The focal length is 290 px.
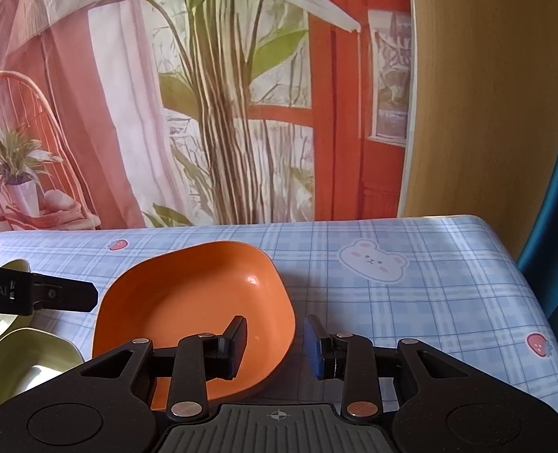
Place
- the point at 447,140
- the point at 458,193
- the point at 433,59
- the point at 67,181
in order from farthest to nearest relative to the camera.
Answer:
1. the point at 67,181
2. the point at 458,193
3. the point at 447,140
4. the point at 433,59

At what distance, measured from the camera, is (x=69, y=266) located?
1.002ft

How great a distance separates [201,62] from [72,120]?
0.246 metres

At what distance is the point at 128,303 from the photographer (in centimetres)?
22.5

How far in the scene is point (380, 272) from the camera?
0.847 feet

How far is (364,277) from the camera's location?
254 mm

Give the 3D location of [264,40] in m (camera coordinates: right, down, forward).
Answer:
(-0.015, -0.202, 0.279)

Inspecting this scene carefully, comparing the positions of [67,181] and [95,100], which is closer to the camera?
[95,100]

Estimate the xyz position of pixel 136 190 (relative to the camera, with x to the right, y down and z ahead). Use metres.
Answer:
(-0.224, -0.060, 0.436)

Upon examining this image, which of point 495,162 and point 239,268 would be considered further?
point 495,162

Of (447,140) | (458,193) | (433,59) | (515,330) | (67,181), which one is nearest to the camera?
(515,330)

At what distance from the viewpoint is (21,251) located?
35.1 cm

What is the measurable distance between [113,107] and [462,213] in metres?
0.504

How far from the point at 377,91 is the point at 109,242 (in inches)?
14.44

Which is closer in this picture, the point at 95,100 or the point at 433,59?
the point at 433,59

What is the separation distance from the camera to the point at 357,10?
0.241m

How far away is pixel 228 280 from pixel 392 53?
0.915ft

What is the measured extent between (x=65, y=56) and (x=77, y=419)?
1.571ft

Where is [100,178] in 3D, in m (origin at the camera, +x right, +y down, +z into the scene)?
(-0.298, -0.085, 0.436)

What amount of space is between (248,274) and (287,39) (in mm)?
244

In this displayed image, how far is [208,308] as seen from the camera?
234 millimetres

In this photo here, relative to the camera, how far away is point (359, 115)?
1.005ft

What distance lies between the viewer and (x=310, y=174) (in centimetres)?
35.6
